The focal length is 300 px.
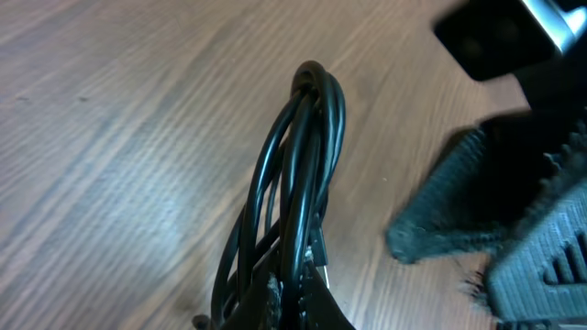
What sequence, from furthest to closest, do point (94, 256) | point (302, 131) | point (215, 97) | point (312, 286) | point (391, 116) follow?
point (391, 116) > point (215, 97) > point (94, 256) > point (302, 131) > point (312, 286)

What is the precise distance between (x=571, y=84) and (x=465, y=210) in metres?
0.07

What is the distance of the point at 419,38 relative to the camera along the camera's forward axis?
0.49 m

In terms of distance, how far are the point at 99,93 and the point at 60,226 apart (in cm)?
11.5

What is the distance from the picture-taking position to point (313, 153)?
0.09 meters

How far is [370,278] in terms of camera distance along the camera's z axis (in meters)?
0.32

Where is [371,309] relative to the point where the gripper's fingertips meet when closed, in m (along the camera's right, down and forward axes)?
(0.081, 0.115, 0.211)

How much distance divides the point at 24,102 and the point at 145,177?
106 millimetres

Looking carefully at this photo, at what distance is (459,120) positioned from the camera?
47.1 cm

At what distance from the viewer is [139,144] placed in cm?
25.9

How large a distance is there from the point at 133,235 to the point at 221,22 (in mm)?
243

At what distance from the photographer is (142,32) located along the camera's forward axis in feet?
0.95

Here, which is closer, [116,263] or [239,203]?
[116,263]

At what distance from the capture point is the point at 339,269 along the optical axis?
0.998 feet

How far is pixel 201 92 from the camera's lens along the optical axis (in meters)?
0.30

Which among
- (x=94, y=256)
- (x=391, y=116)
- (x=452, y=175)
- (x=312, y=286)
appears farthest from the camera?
(x=391, y=116)

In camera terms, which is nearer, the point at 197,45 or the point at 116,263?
the point at 116,263

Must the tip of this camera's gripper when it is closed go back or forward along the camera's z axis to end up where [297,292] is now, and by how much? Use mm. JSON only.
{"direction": "back", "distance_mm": 20}

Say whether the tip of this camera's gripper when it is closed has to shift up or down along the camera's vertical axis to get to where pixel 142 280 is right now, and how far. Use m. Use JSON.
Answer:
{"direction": "down", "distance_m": 0.056}

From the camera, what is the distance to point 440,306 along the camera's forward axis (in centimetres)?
34.5

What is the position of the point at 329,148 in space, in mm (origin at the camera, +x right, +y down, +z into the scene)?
(11, -5, 91)

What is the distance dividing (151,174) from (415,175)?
1.025 ft

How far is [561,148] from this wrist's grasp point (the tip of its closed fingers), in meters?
0.12

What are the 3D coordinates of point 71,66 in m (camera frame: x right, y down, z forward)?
(-0.192, -0.085, 0.254)

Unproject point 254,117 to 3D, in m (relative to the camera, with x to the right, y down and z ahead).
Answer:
(-0.042, -0.050, 0.315)

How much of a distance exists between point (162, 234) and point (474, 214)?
224mm

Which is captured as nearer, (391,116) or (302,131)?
(302,131)
